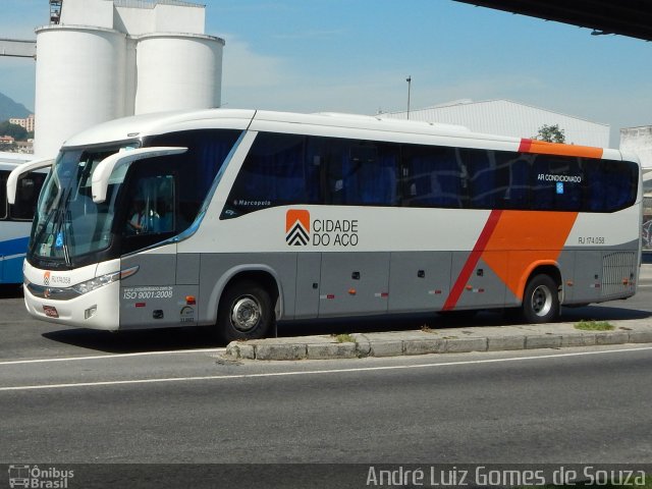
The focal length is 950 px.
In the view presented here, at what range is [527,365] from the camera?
42.1 feet

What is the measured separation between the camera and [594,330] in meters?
15.4

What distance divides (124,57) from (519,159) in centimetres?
4460

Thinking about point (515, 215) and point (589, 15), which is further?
point (589, 15)

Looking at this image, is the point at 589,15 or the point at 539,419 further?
the point at 589,15

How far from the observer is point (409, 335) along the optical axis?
13914mm

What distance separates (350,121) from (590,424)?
23.2ft

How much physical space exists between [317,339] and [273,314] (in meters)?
1.04

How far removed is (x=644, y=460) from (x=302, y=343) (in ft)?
18.8

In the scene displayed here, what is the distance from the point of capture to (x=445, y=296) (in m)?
15.9

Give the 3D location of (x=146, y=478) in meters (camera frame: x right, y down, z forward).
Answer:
(-1.26, 1.64, 6.70)

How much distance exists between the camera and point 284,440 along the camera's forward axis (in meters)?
7.98

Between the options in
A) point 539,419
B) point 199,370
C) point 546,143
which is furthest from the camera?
point 546,143

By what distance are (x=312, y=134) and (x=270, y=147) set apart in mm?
783

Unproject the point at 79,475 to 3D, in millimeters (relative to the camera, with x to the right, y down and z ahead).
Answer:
(-1724, 1617, 6676)

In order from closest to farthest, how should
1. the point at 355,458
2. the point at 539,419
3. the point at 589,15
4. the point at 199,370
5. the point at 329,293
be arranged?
the point at 355,458 < the point at 539,419 < the point at 199,370 < the point at 329,293 < the point at 589,15

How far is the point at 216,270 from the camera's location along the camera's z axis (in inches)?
520

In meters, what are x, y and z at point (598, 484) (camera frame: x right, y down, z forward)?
(1.87, 1.65, 6.55)

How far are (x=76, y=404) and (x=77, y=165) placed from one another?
491cm

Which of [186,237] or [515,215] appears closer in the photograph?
[186,237]

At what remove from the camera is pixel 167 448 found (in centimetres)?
754

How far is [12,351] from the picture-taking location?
41.0 feet

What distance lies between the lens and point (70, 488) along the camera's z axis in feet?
20.9
